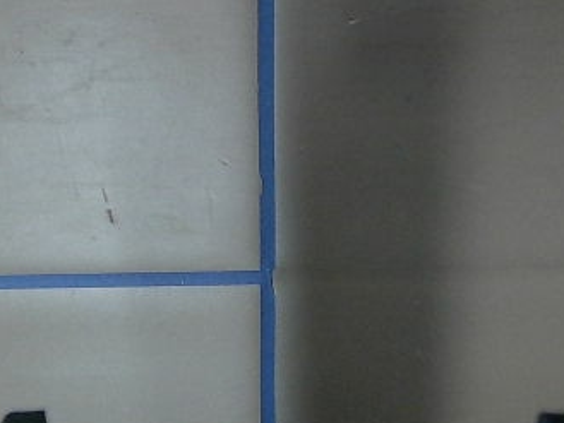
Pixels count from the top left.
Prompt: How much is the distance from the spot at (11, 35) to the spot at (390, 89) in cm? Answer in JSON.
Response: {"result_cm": 23.6}

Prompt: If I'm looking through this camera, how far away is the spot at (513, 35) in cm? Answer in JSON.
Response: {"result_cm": 48.9}

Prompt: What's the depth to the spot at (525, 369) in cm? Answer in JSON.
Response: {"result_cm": 55.7}

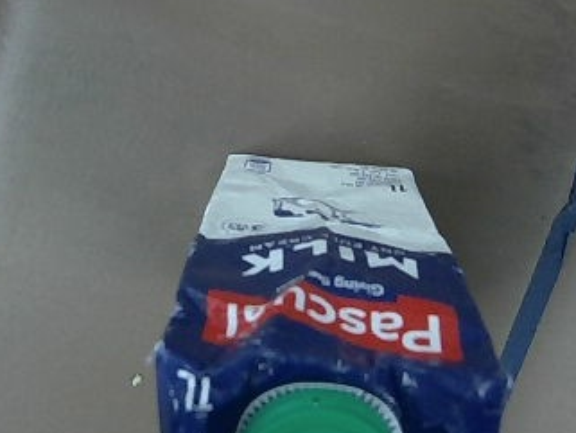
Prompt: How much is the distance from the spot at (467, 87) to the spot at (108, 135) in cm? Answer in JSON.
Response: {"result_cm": 14.4}

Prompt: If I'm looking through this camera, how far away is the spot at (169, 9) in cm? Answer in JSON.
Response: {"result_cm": 32.2}

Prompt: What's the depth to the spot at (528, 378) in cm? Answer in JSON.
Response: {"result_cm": 36.1}

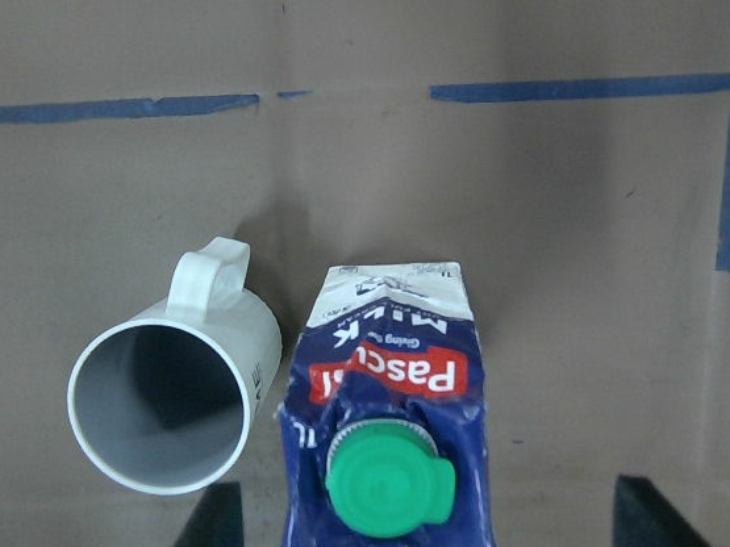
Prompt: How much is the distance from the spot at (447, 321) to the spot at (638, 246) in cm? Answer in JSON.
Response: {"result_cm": 17.6}

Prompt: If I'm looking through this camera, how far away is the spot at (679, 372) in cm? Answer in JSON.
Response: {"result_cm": 35.9}

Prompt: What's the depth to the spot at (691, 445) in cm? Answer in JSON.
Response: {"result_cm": 36.8}

